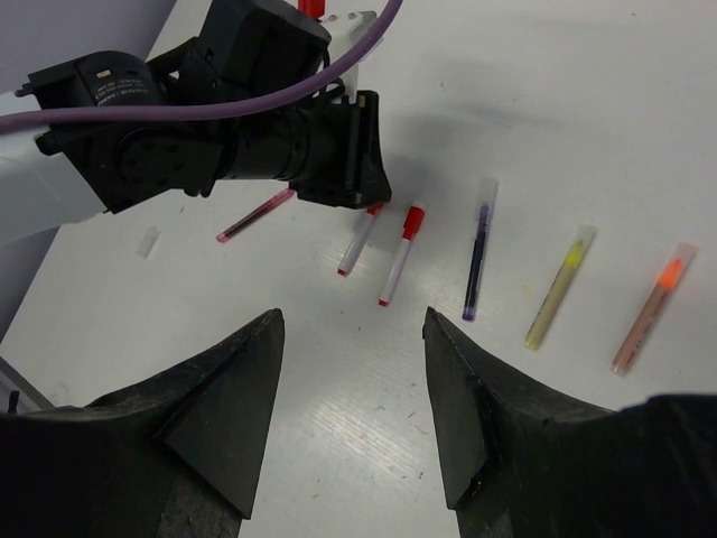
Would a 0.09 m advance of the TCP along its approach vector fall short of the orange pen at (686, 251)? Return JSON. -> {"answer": true}
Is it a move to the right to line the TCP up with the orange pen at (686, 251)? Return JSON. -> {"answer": true}
